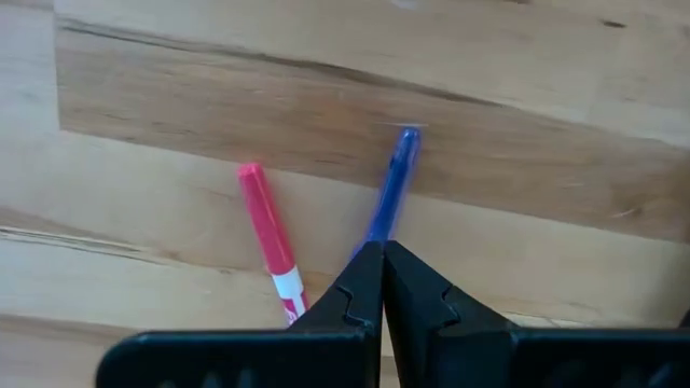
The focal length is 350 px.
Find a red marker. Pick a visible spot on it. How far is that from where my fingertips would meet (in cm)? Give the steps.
Where the fingertips would meet: at (386, 253), depth ~ 10.9 cm
Red marker: at (264, 233), depth ~ 14.9 cm
Forward = object depth - fingertip depth = 14.9 - 10.9 = 4.0 cm
Right of the fingertips ~ -4.8 cm
Down from the fingertips ~ -0.2 cm
Total distance = sqrt(forward**2 + right**2 + down**2) = sqrt(4.0**2 + (-4.8)**2 + (-0.2)**2) = 6.3 cm
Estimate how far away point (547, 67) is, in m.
0.141
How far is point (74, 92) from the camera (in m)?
0.127
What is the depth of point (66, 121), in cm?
13.0
